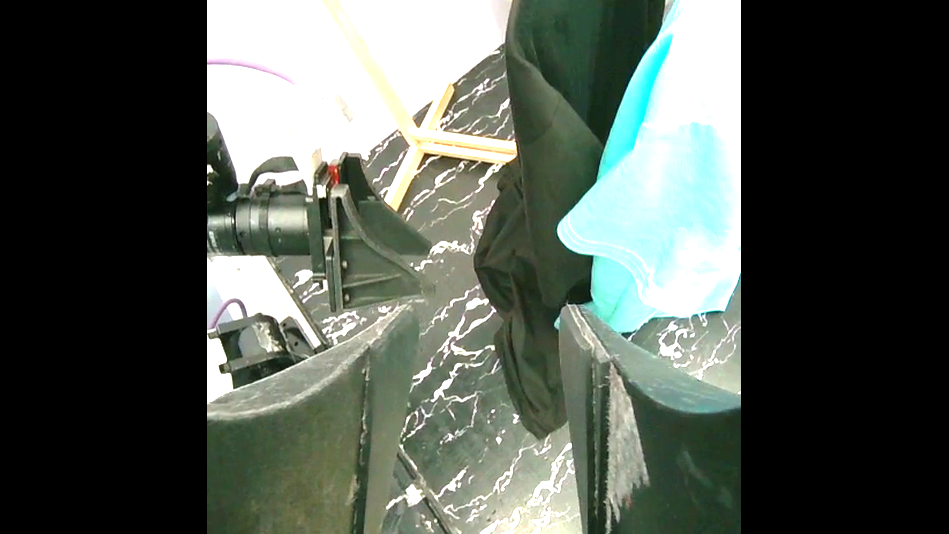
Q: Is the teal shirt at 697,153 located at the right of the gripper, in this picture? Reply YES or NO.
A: YES
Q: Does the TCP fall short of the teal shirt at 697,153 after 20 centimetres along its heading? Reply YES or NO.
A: NO
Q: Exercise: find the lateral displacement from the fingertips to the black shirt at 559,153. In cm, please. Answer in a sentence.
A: It's 3.7 centimetres right.
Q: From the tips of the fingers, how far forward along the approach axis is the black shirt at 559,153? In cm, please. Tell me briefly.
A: 13.4 centimetres from the fingertips.
